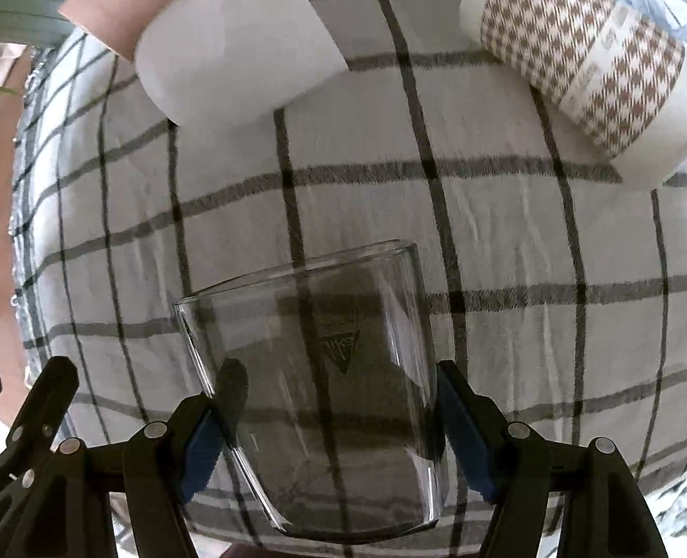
From the viewpoint of this photo, pixel (322, 183) is 127 millimeters away.
Comparing pixel (88, 376) and pixel (566, 388), the more distant object is pixel (88, 376).
The straight-line distance between pixel (236, 507) and pixel (222, 467) is 32 millimeters.
Pixel (464, 265) is at a depth of 118 millimeters.
The distance from the camera to pixel (236, 507) comes out to 150 millimeters.
The distance from the camera to pixel (243, 136) is 133 millimeters.
